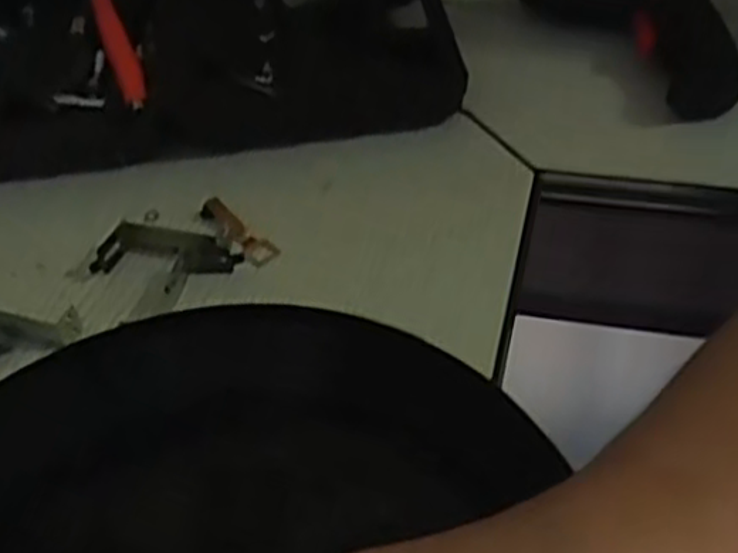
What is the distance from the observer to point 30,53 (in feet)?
1.962

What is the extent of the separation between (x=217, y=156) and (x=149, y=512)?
223 millimetres

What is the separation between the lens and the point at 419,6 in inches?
23.42

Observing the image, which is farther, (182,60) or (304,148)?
(182,60)

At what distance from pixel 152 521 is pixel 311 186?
205mm

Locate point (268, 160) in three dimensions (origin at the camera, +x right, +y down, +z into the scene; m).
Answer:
(-0.054, -0.063, 0.497)

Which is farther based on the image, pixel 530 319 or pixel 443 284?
pixel 530 319

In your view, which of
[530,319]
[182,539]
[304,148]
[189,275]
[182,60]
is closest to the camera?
[182,539]

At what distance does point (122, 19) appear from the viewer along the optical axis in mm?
595

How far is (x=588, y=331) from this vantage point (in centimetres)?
60.7

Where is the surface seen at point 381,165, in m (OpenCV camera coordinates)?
(0.007, -0.060, 0.487)

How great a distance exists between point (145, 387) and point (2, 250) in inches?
6.16

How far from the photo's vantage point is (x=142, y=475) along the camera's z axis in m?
0.348

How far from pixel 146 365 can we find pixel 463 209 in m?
0.188

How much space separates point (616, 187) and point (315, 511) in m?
0.241

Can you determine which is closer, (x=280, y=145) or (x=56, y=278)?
(x=56, y=278)

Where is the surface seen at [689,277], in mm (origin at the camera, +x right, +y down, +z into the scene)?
(189, 0, 530)

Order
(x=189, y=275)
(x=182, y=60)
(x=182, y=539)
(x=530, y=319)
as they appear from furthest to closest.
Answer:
(x=530, y=319)
(x=182, y=60)
(x=189, y=275)
(x=182, y=539)

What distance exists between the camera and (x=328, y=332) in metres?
0.357

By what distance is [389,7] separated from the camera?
594mm

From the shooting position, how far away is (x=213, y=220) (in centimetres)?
47.4

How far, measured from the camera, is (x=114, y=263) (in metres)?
0.457

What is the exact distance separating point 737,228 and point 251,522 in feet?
0.985
